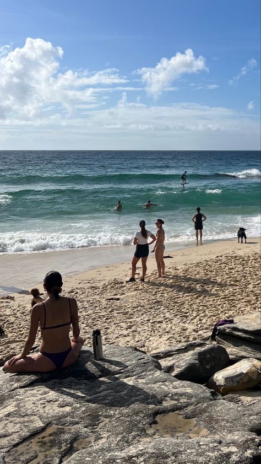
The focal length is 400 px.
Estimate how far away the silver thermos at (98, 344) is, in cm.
439.8
